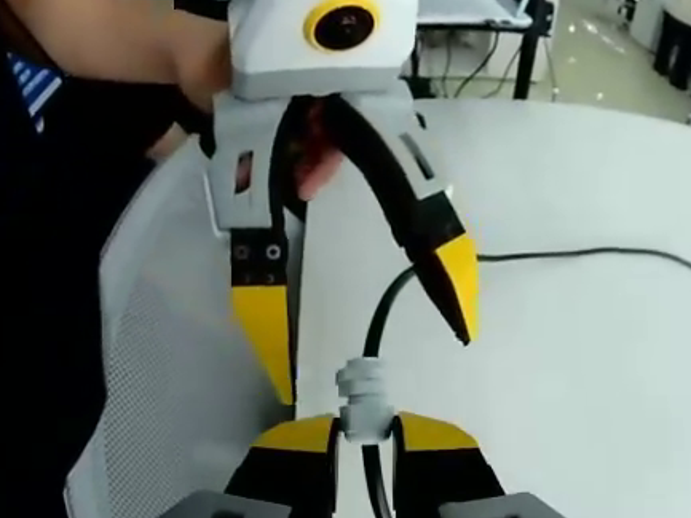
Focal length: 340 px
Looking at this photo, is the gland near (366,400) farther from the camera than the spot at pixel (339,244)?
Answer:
No
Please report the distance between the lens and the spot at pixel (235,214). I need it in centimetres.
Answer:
12.7 centimetres
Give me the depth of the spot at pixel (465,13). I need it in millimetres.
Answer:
367 millimetres
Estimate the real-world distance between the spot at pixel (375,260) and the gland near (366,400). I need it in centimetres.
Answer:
24.9 centimetres
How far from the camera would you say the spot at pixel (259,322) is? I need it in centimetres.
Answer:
12.5 centimetres
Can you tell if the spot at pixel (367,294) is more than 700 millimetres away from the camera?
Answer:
No
